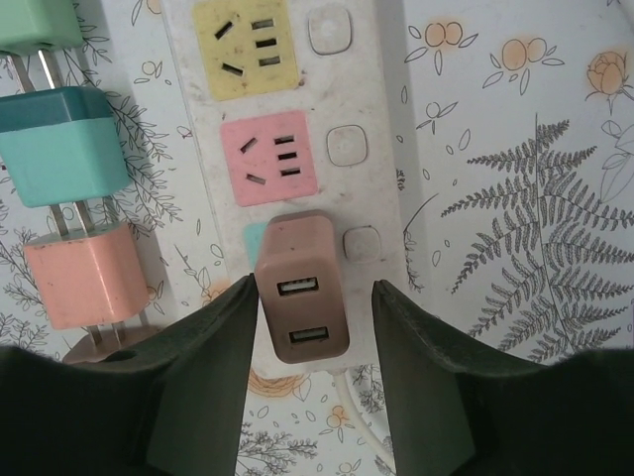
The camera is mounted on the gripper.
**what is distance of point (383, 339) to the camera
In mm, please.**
119 millimeters

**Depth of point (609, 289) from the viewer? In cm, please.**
20.8 centimeters

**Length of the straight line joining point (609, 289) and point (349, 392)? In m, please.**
0.153 meters

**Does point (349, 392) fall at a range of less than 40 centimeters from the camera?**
yes

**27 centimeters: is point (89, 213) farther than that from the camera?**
no

